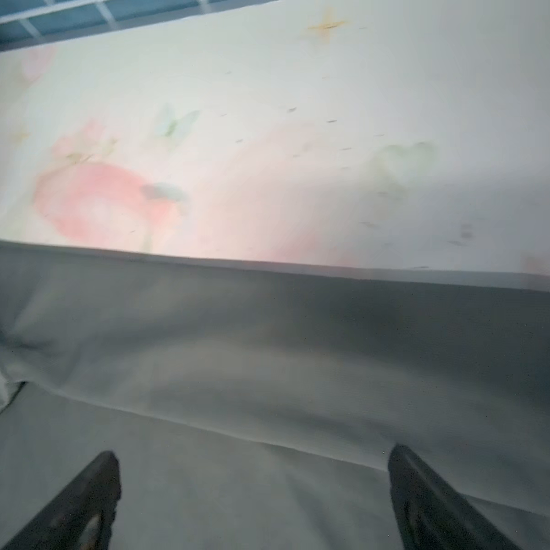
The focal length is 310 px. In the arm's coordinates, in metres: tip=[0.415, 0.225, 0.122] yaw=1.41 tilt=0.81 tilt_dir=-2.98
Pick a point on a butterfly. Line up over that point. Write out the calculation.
Butterfly: at (173, 129)
Where the gripper would land: (300, 422)
Offset right in the image ≈ -0.101 m
Offset up in the image ≈ 0.227 m
Image right, in the arm's axes = (cos(yaw), sin(yaw)) = (cos(1.41), sin(1.41)) = (0.160, 0.987)
Image up, in the arm's axes = (-sin(yaw), cos(yaw)) = (-0.987, 0.160)
Move = offset right · image right + offset up · image up = -0.101 · (0.160, 0.987) + 0.227 · (-0.987, 0.160) = (-0.240, -0.063) m
New position = tip + move = (0.415, 0.225) + (-0.240, -0.063) = (0.175, 0.162) m
Distance to move = √((-0.240)² + (-0.063)²) = 0.248 m
Lined up before moving (within 0.02 m)? 0.248 ≥ 0.02, so no
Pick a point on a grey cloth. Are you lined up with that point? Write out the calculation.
Grey cloth: at (288, 371)
Where the gripper would land: (300, 422)
Offset right in the image ≈ -0.006 m
Offset up in the image ≈ 0.028 m
Image right, in the arm's axes = (cos(yaw), sin(yaw)) = (cos(1.41), sin(1.41)) = (0.160, 0.987)
Image up, in the arm's axes = (-sin(yaw), cos(yaw)) = (-0.987, 0.160)
Move = offset right · image right + offset up · image up = -0.006 · (0.160, 0.987) + 0.028 · (-0.987, 0.160) = (-0.029, -0.001) m
New position = tip + move = (0.415, 0.225) + (-0.029, -0.001) = (0.386, 0.224) m
Distance to move = √((-0.029)² + (-0.001)²) = 0.029 m
Lined up (within 0.02 m)? 0.029 ≥ 0.02, so no
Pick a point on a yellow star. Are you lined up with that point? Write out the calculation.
Yellow star: at (328, 24)
Where the gripper would land: (300, 422)
Offset right in the image ≈ 0.040 m
Offset up in the image ≈ 0.285 m
Image right, in the arm's axes = (cos(yaw), sin(yaw)) = (cos(1.41), sin(1.41)) = (0.160, 0.987)
Image up, in the arm's axes = (-sin(yaw), cos(yaw)) = (-0.987, 0.160)
Move = offset right · image right + offset up · image up = 0.040 · (0.160, 0.987) + 0.285 · (-0.987, 0.160) = (-0.275, 0.085) m
New position = tip + move = (0.415, 0.225) + (-0.275, 0.085) = (0.140, 0.310) m
Distance to move = √((-0.275)² + 0.085²) = 0.288 m
Lined up (within 0.02 m)? 0.288 ≥ 0.02, so no
